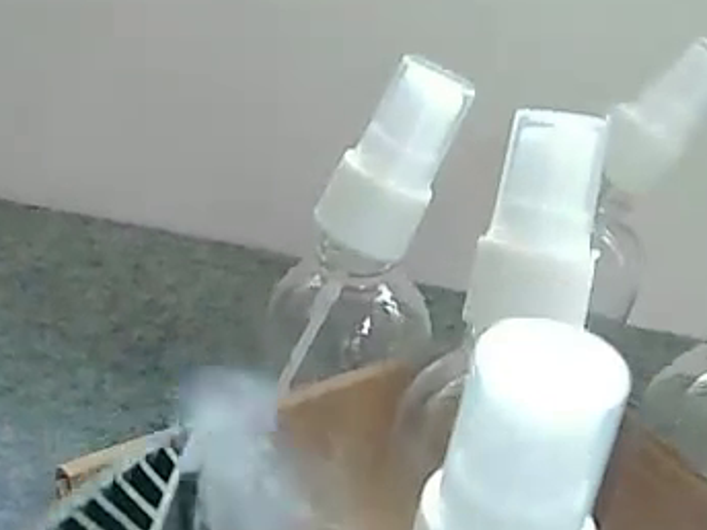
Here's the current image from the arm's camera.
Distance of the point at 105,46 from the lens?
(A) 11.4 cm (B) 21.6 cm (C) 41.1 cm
(C)
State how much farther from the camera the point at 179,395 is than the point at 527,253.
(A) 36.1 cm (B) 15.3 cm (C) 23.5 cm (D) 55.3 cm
(B)
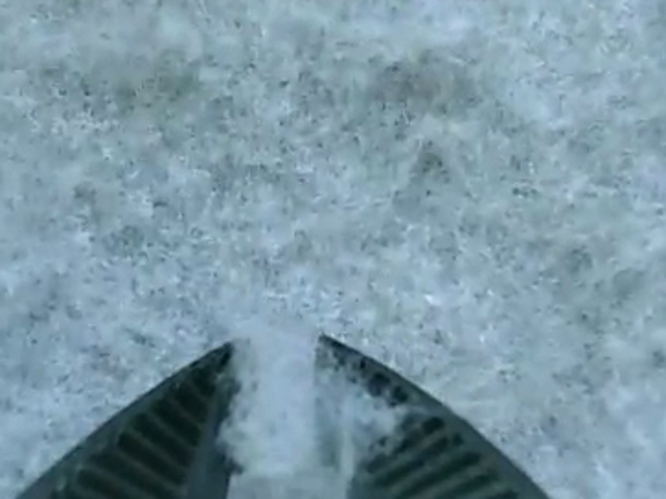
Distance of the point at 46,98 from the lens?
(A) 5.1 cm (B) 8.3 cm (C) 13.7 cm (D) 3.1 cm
(C)
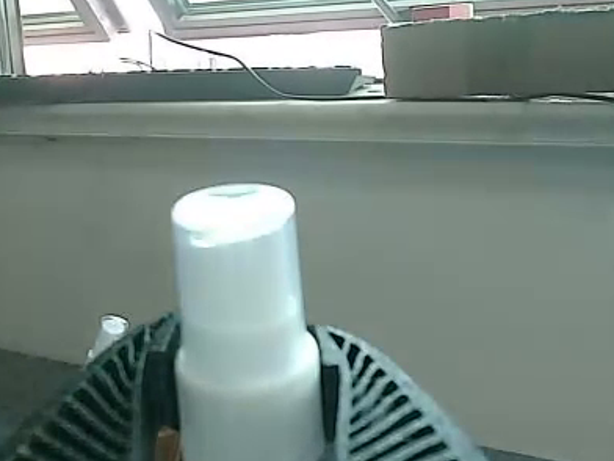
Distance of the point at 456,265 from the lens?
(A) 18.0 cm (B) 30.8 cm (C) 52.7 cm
(C)
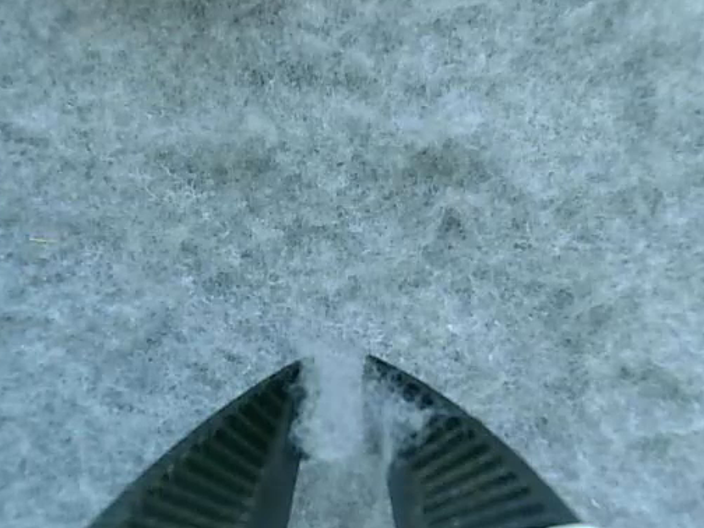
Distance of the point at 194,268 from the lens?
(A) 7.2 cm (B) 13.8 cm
(B)
